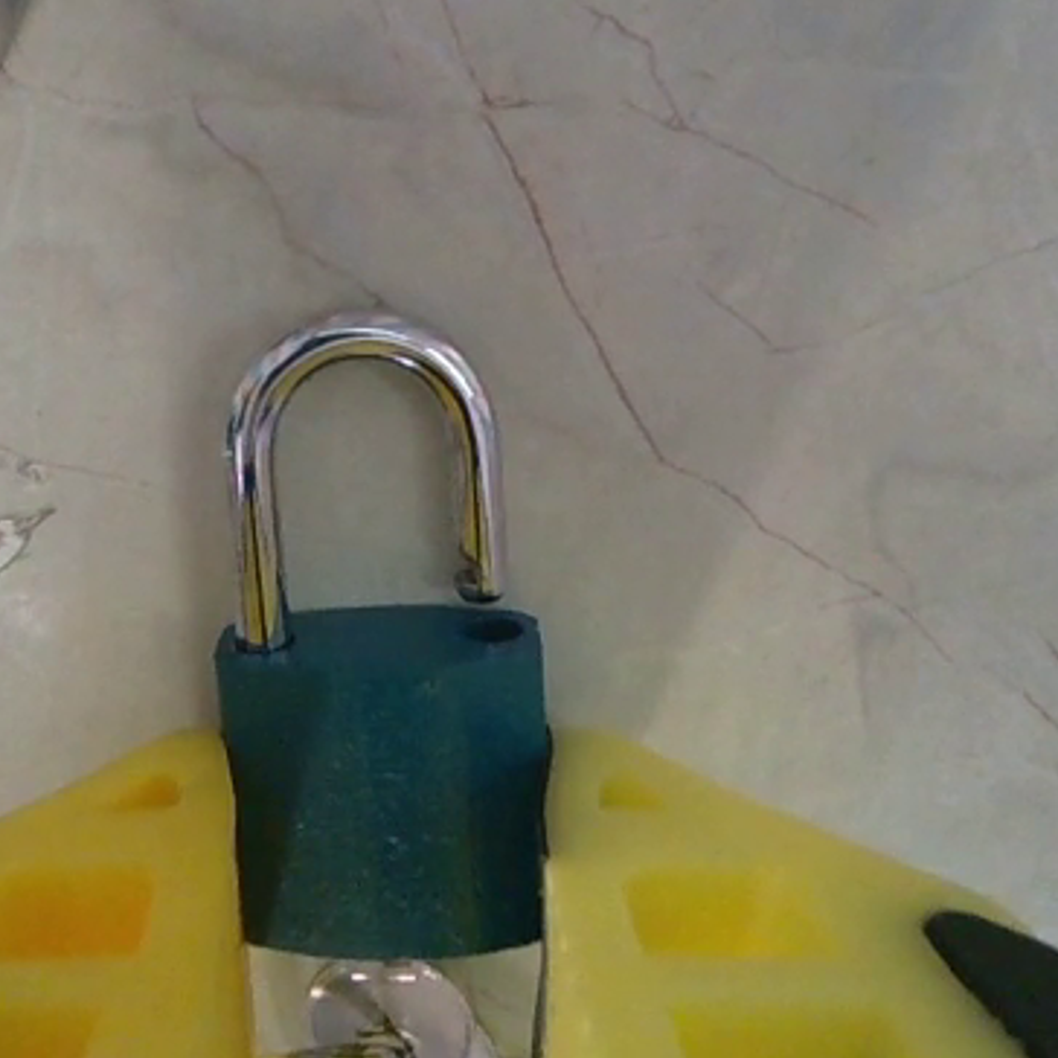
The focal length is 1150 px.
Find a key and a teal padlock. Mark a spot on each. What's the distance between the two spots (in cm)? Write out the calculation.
Key: at (379, 1012), depth ≈ 9.2 cm
Teal padlock: at (385, 786), depth ≈ 8.2 cm
Difference across the image ≈ 2.2 cm
Depth difference = 9.2 − 8.2 = 1.0 cm
Distance = √(difference across the image² + depth difference²) = √(2.2² + 1.0²) = 2.4 cm
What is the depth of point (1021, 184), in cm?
8.5
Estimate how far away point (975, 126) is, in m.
0.085
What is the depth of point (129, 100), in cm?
8.4
